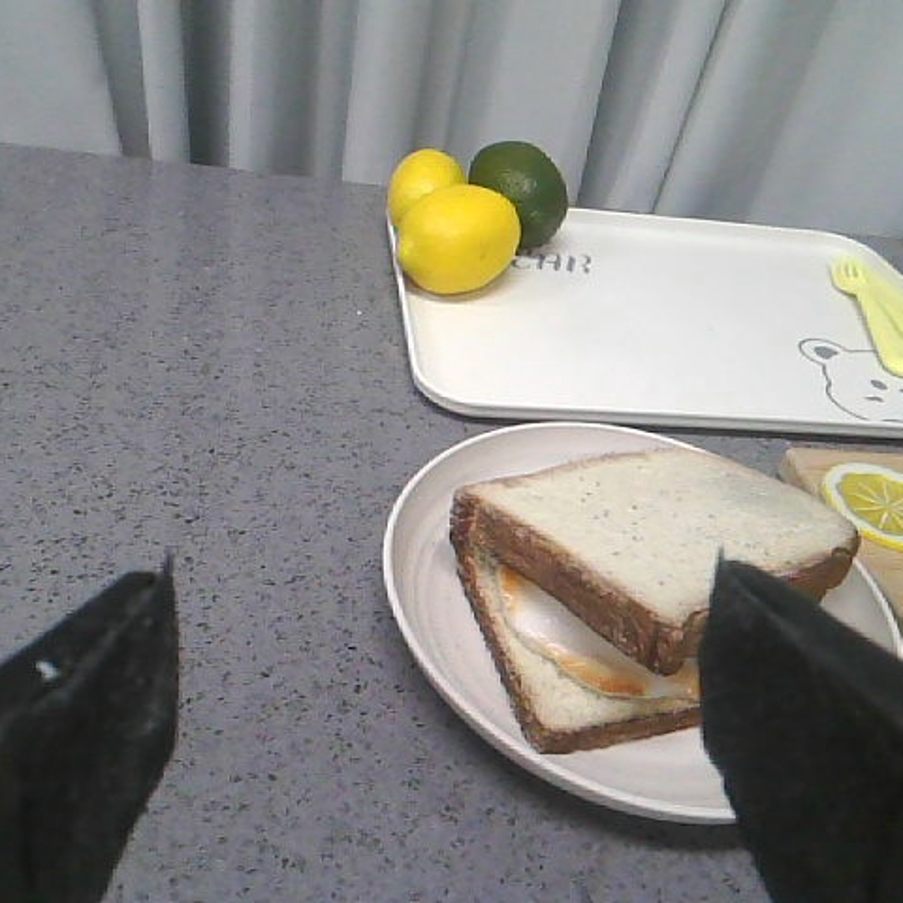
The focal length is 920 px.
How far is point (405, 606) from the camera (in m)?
0.336
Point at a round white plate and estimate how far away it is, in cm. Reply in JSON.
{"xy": [663, 776], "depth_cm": 30.8}
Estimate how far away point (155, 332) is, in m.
0.496
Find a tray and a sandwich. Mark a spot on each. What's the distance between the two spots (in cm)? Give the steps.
Tray: pixel (649, 320), depth ~ 58.7 cm
Sandwich: pixel (587, 555), depth ~ 31.7 cm
Gap in the image plane ~ 13.6 cm
Depth gap = 58.7 - 31.7 = 27.0 cm
Straight-line distance = sqrt(gap in the image plane**2 + depth gap**2) = sqrt(13.6**2 + 27.0**2) = 30.2 cm
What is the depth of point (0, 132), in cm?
67.1
